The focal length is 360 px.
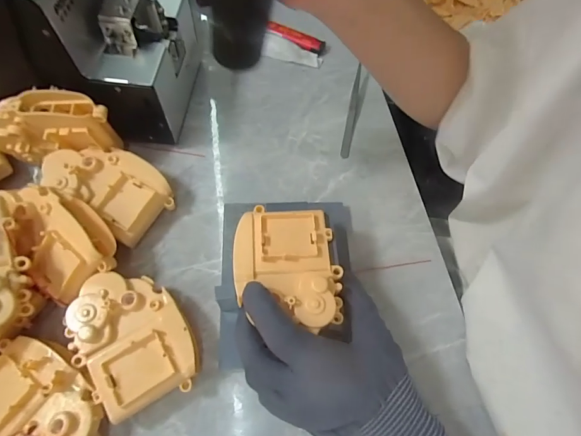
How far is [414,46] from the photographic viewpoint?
0.240 metres

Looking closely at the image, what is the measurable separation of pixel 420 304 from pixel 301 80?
0.271 meters

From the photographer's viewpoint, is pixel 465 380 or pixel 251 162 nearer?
pixel 465 380

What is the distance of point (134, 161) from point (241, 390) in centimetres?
20.9

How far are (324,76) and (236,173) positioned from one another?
0.163 m

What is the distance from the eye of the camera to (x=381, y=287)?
306 millimetres

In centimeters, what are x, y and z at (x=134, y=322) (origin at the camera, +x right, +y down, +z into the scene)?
(-11.4, 7.6, 26.1)

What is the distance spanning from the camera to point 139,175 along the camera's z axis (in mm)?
308

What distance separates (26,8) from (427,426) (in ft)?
1.214

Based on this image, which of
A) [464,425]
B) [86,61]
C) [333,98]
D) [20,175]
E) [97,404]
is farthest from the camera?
[333,98]

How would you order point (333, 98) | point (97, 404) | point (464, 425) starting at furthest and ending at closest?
point (333, 98), point (464, 425), point (97, 404)

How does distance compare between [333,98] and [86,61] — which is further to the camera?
[333,98]

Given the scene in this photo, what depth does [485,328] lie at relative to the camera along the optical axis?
0.281 metres

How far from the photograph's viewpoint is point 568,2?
20.3cm

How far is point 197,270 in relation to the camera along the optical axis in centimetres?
30.7

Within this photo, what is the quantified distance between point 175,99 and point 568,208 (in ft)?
1.071

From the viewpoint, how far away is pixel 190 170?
0.349 meters

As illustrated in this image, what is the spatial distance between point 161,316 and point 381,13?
9.74 inches

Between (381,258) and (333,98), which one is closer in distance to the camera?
(381,258)

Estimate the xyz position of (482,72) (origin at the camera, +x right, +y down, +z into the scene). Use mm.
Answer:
(139, -105, 258)

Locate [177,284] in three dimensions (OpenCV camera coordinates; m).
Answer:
(-0.095, 0.055, 0.301)

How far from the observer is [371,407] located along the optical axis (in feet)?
0.707

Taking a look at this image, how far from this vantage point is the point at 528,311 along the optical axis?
25.0 cm
